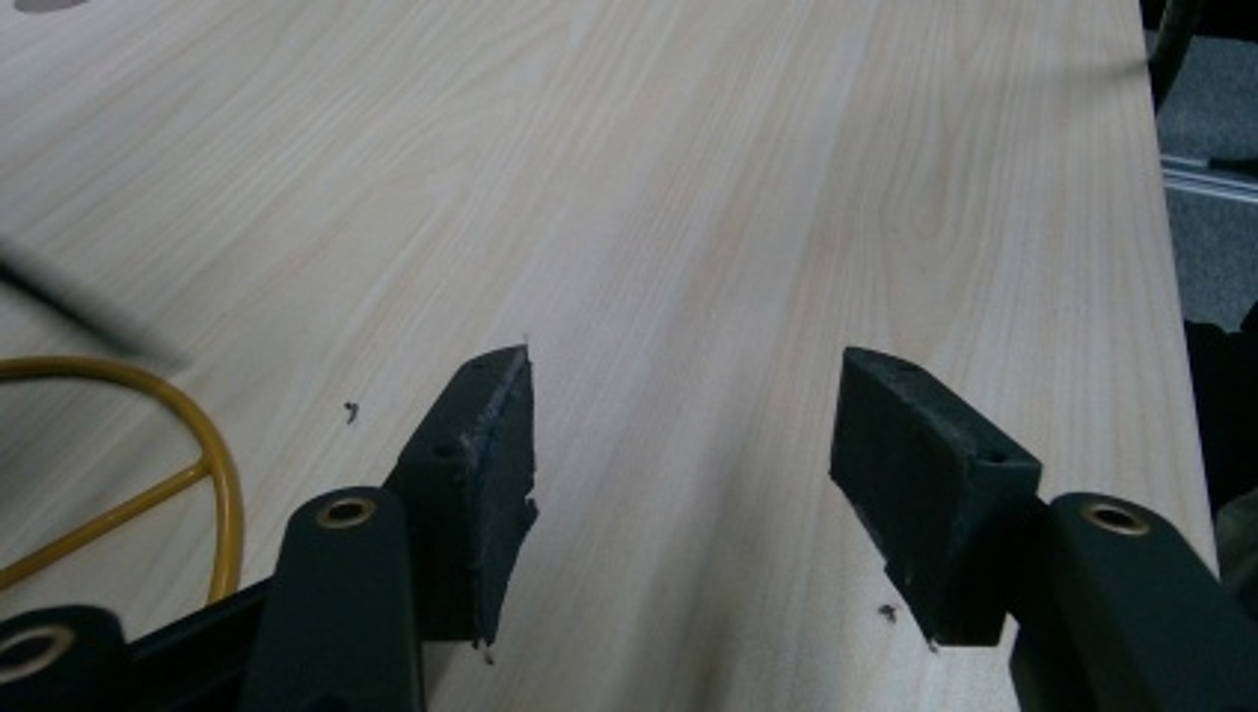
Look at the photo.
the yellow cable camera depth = 6.6 inches
